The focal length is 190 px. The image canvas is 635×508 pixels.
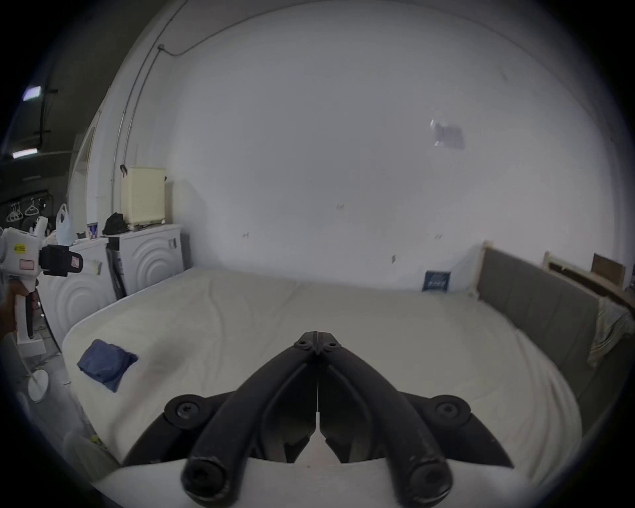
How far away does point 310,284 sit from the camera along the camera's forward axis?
1097 millimetres

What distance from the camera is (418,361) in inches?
18.51

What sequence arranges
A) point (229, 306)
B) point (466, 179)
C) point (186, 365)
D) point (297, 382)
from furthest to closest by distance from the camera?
point (466, 179)
point (229, 306)
point (186, 365)
point (297, 382)

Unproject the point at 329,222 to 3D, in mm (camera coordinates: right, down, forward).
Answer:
(72, -188, 1106)

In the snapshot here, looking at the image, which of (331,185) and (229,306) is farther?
(331,185)

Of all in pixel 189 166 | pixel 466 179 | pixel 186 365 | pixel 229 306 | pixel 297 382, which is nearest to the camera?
pixel 297 382

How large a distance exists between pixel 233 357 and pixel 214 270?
0.92 meters

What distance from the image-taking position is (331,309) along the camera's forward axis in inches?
32.32

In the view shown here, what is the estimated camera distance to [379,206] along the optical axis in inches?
40.30

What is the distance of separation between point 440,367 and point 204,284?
119.6cm

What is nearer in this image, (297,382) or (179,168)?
(297,382)

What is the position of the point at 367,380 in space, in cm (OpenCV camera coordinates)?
(2.0, 5.0, 6.3)

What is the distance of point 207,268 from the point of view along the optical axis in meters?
1.25

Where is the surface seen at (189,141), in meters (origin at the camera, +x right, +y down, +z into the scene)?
(-1.124, -0.990, 1.205)

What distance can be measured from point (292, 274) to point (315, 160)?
0.74 metres

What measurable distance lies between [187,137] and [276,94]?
0.91 meters

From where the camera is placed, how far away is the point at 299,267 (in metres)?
1.20

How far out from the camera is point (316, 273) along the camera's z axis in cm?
118.9

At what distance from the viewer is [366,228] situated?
1.07 metres

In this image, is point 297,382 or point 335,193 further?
point 335,193

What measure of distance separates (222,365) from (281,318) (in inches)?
12.55

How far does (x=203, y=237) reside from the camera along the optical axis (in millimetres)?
1350

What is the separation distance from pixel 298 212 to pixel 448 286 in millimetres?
1077
